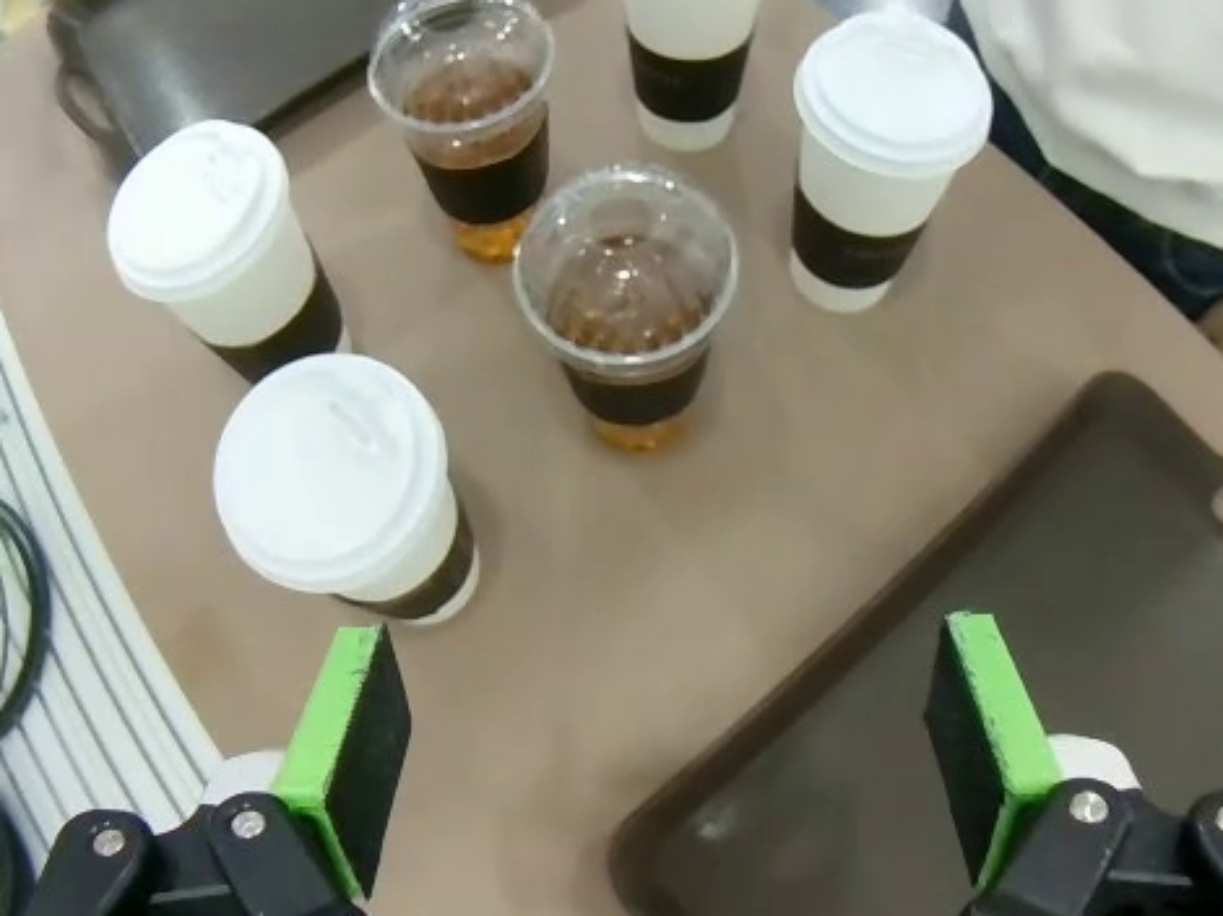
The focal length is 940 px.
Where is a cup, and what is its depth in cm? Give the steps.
Position in the image: (623, 277)
Opposite edges: (516, 263), (712, 334)
Size in pixels = sqrt((712 - 516)^2 + (334 - 263)^2) = 208 px
Real size: about 8.1 cm
Distance from the camera = focal length * real size / size in pixels = 940 * 8.1 / 208 = 36.6 cm
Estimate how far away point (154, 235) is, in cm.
35.8
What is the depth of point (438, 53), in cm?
38.9
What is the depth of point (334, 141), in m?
0.584
